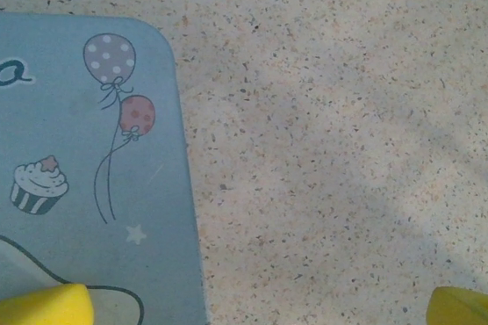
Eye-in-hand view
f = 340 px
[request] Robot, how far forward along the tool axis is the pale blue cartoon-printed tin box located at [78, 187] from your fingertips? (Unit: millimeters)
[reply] 19 millimeters.
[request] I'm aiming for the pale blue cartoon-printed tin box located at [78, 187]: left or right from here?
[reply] Left.
